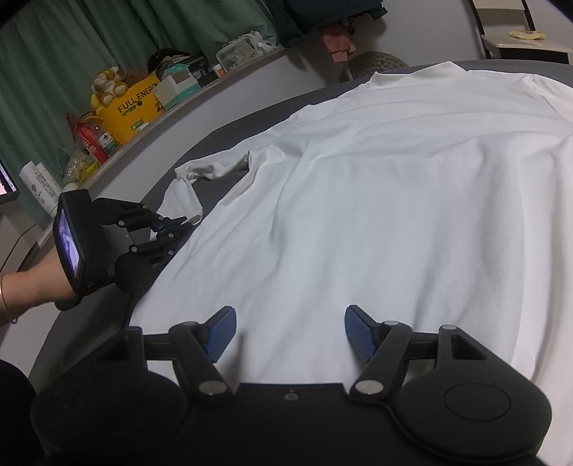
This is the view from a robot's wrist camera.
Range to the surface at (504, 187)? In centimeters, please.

13.8

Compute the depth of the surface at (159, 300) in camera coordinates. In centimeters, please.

25.9

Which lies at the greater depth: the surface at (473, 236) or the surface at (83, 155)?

surface at (83, 155)

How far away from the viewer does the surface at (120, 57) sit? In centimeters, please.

95.9

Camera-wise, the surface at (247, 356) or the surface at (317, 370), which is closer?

surface at (317, 370)

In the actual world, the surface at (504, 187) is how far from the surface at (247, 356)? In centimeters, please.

21.0

